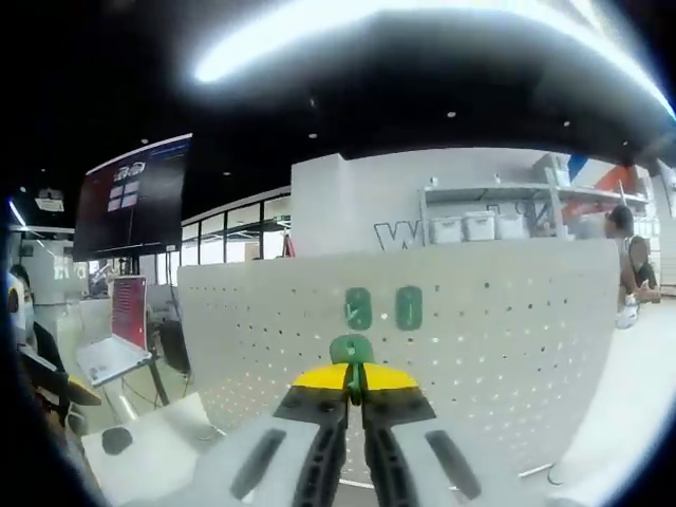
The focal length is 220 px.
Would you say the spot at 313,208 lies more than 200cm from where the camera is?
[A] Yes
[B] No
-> A
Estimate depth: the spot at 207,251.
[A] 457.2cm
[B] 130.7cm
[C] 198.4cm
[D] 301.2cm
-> A
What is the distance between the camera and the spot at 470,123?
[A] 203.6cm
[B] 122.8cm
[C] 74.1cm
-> A
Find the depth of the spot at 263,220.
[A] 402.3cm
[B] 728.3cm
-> A
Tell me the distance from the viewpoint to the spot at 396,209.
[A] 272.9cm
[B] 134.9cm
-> A
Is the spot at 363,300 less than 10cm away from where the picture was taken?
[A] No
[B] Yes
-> A
